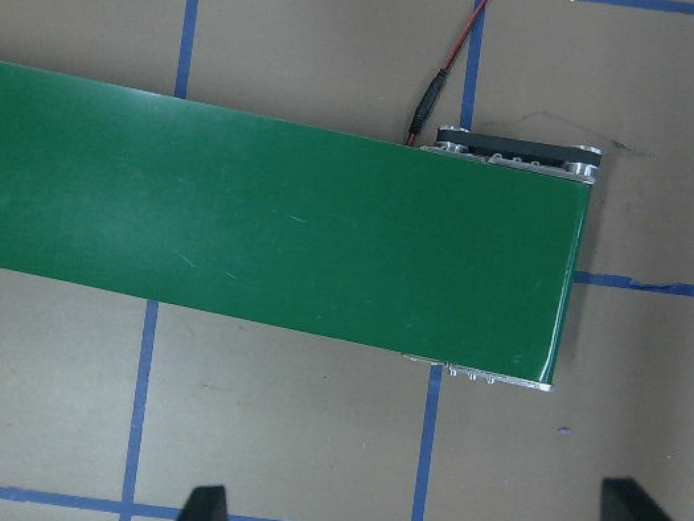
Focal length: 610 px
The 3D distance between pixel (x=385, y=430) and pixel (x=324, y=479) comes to 66mm.
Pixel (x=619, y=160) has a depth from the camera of 515mm.
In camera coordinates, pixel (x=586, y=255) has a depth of 515mm.
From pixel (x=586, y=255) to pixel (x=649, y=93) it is 150mm.
